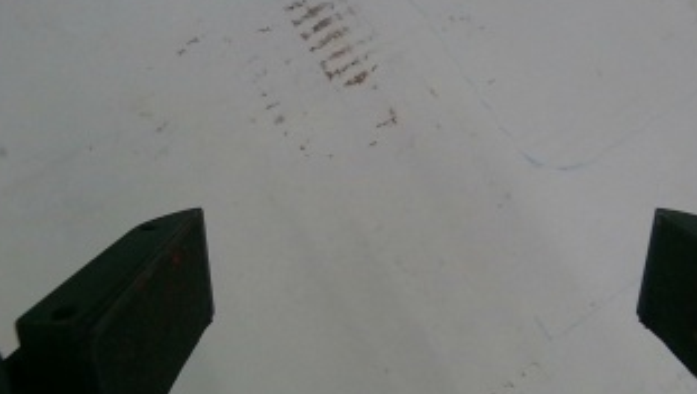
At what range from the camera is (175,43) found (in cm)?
30.9

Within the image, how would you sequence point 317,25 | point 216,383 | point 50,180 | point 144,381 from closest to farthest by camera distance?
point 144,381, point 216,383, point 50,180, point 317,25

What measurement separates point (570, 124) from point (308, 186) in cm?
17.0

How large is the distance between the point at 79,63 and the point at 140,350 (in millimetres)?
286

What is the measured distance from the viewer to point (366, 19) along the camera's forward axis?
0.318 meters

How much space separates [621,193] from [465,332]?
132mm

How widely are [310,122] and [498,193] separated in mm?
121

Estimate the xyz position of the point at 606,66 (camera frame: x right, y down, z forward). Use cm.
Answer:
(17.2, -8.8, 31.5)

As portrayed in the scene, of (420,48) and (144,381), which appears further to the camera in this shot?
(420,48)

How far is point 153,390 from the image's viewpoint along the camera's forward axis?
0.076 metres

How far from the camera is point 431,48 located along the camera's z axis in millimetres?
314

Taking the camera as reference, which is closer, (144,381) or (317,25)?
(144,381)

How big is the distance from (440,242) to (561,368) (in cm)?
9.4

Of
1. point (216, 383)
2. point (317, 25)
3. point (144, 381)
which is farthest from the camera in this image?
point (317, 25)

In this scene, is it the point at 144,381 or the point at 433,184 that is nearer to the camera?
the point at 144,381

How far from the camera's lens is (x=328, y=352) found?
25.8 centimetres

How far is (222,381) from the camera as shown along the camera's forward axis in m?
0.253

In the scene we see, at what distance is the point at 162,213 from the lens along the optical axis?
27.7cm

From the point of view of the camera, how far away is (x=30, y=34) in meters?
0.309

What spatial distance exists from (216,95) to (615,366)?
0.911ft

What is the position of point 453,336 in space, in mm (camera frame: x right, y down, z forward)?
(58, 76, 262)

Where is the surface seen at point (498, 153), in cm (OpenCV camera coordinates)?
(9.2, -2.7, 29.4)

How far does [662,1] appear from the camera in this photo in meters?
0.333
